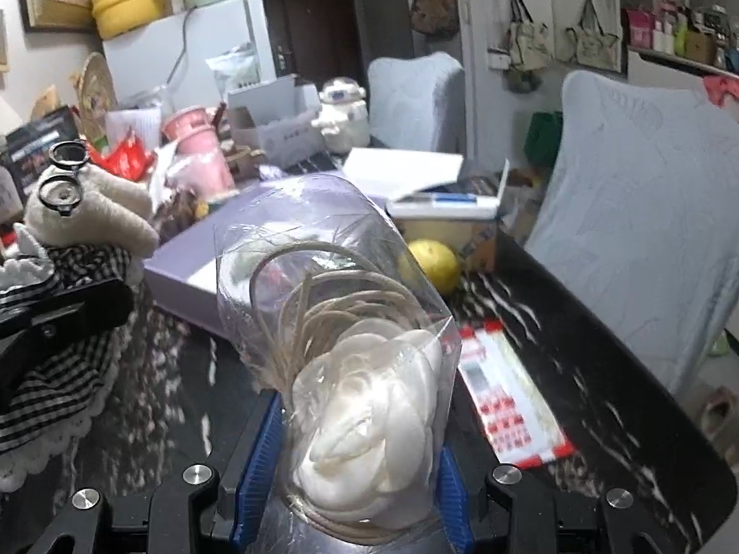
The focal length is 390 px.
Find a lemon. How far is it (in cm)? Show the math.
Position in the image: (436, 260)
Endpoints: (423, 239), (455, 287)
Size in the image = sqrt((455 - 423)**2 + (287 - 239)**2) = 58 px
Real size ~ 5.3 cm
Depth = focal length * real size / size in the image = 390 * 5.3 / 58 = 35.6 cm
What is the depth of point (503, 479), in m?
0.074
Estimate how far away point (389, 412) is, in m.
0.093
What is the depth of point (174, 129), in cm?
55.8
